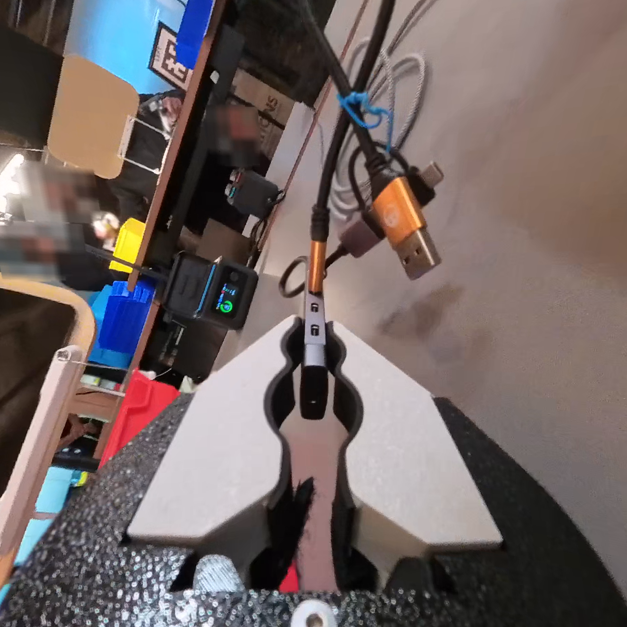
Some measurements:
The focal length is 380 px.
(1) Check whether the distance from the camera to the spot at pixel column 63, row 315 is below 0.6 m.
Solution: yes
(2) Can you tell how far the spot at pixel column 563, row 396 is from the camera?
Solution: 0.108 m
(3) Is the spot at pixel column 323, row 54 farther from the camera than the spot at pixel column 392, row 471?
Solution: yes
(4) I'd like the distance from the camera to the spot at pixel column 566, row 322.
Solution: 0.116 m
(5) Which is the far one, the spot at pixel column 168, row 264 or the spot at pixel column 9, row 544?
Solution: the spot at pixel column 168, row 264
